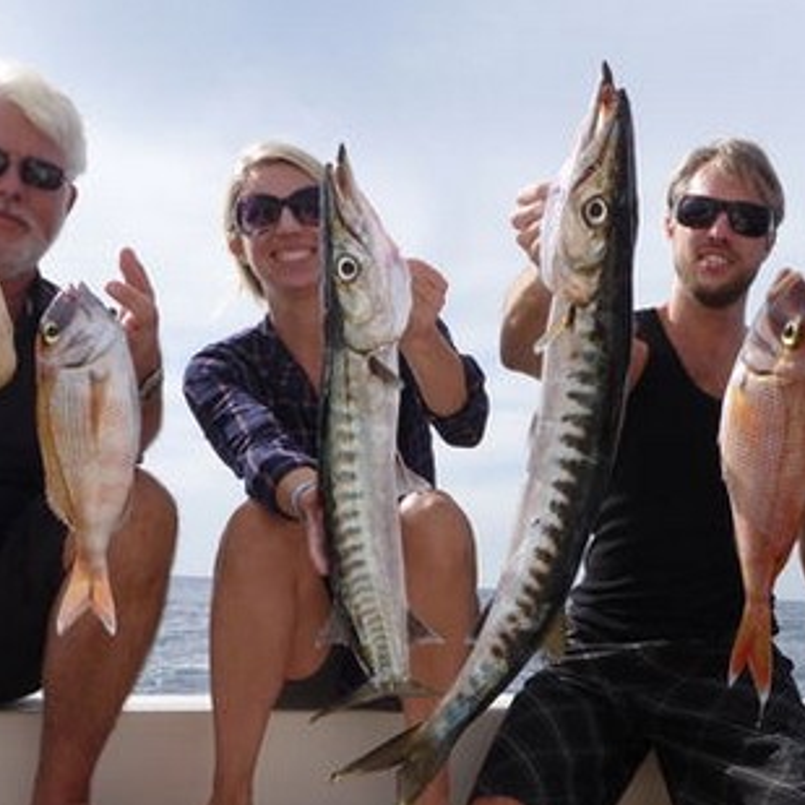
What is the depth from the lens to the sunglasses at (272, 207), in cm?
198.0
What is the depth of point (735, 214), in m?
1.926
